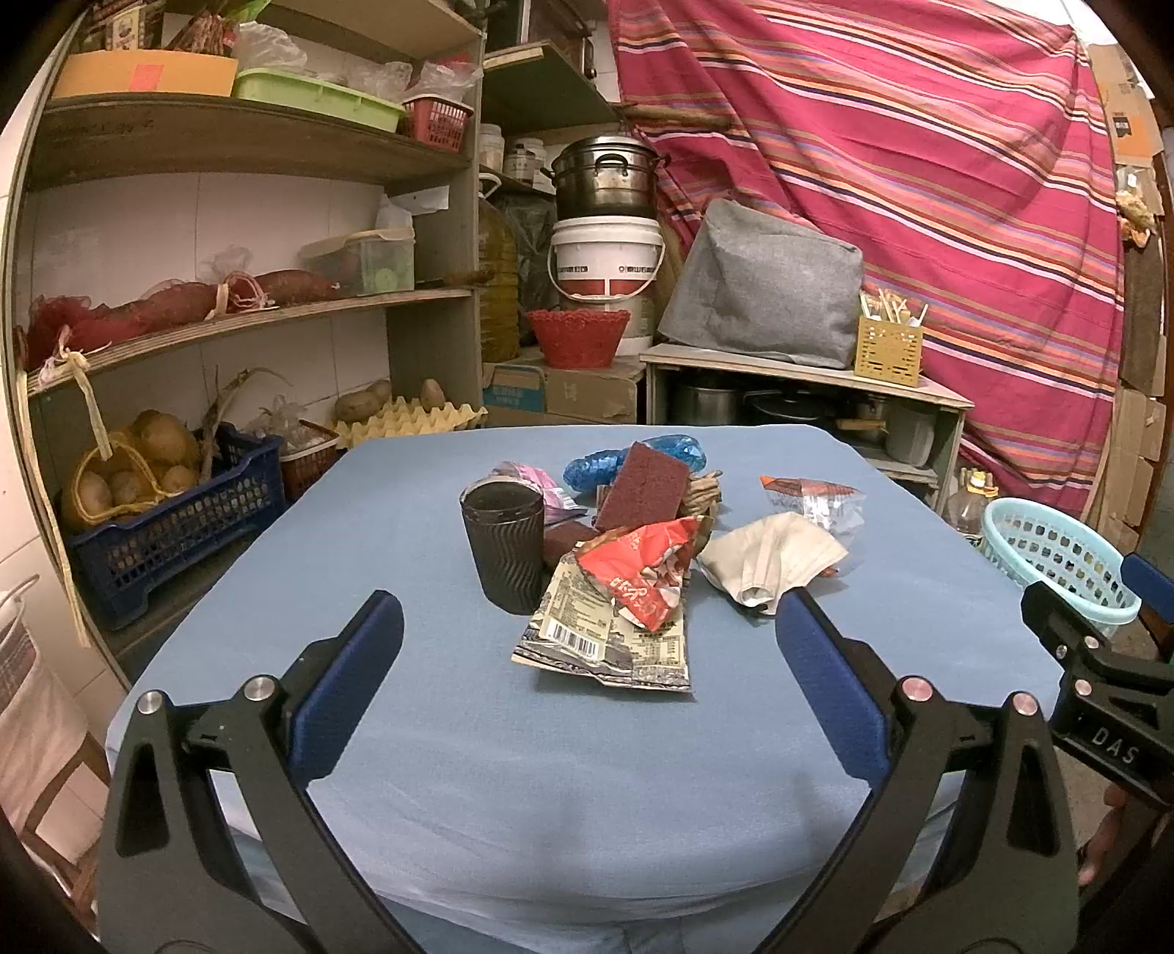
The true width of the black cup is 49 mm.
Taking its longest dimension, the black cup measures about 96 mm.
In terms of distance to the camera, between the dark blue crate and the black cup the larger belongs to the dark blue crate.
